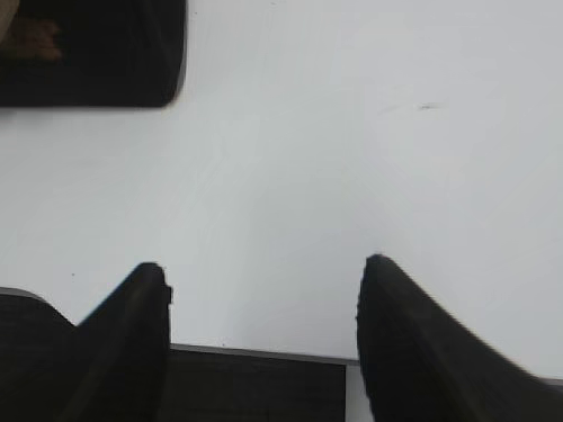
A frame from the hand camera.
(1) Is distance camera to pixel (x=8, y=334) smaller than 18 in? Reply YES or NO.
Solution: NO
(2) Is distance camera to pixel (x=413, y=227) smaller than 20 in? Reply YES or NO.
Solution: YES
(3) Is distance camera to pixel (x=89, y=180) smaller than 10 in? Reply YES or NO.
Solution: NO
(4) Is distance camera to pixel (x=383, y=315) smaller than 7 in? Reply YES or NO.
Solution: YES
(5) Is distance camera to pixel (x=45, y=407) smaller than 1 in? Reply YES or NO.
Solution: NO
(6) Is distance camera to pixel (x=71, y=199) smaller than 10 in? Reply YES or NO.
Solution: NO
